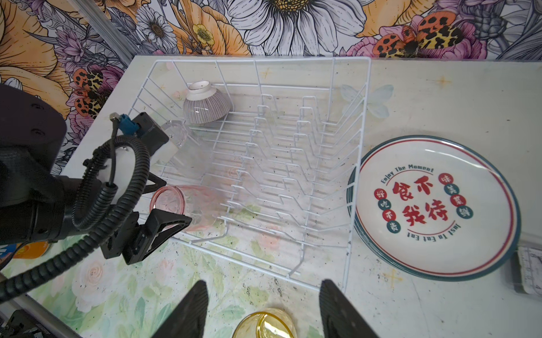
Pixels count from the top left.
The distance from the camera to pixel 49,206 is 16.2 cm.
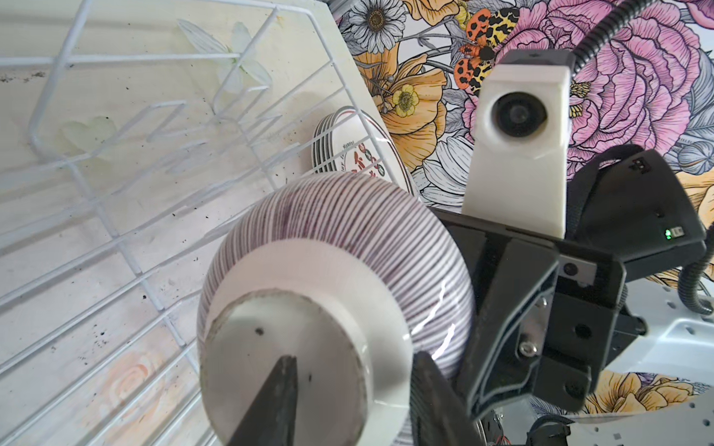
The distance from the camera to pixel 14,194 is 19.2 cm.
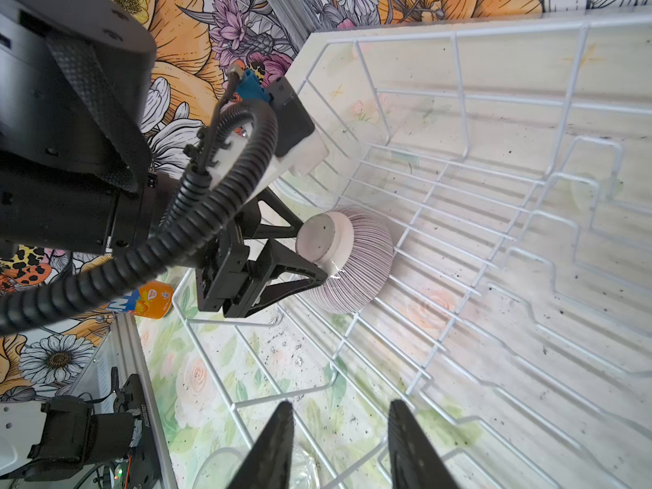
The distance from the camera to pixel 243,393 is 36.0 cm.
